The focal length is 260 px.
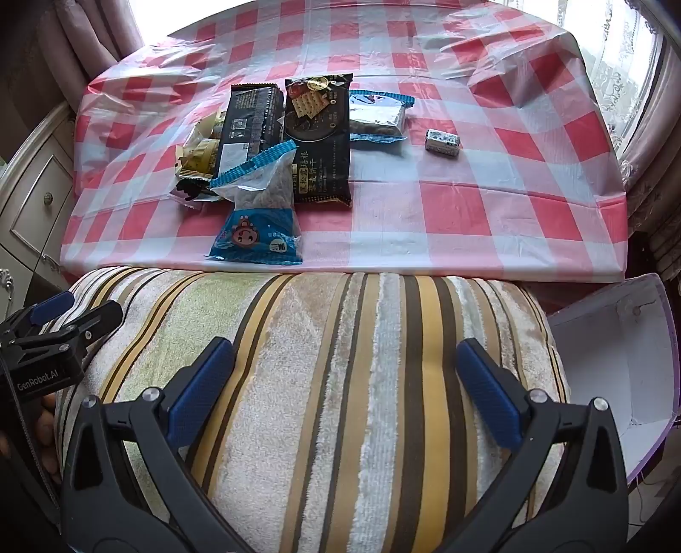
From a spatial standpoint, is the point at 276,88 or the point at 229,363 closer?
the point at 229,363

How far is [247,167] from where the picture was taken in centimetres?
18.2

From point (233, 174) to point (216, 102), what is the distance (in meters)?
0.293

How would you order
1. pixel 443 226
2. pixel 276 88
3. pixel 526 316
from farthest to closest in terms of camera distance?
1. pixel 276 88
2. pixel 443 226
3. pixel 526 316

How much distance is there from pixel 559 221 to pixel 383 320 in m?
0.207

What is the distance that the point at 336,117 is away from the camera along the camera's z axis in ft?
0.636

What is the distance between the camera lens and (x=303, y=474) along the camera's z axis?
69mm

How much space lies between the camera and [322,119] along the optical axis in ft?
0.637

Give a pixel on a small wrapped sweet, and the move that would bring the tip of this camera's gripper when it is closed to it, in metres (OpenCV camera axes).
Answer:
(443, 141), offset (0.093, -0.155, 0.090)

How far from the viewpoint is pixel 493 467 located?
0.209ft

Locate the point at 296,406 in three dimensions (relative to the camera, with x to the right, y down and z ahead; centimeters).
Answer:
(-1.9, 5.4, 8.8)

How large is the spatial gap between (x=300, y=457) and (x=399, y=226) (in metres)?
0.164

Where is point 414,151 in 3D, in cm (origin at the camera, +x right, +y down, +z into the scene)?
(6.8, -11.1, 23.3)

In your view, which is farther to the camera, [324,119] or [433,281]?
[324,119]

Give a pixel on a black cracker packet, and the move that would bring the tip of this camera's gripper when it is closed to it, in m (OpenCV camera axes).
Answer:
(319, 141), offset (-0.021, -0.137, 0.066)

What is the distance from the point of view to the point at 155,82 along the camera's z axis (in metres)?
0.329

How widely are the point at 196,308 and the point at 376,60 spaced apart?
448 mm

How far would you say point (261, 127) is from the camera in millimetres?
213

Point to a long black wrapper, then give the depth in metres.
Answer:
(251, 128), 0.211 metres

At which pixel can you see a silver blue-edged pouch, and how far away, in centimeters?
[377, 117], 23.6 centimeters

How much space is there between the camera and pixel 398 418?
82mm
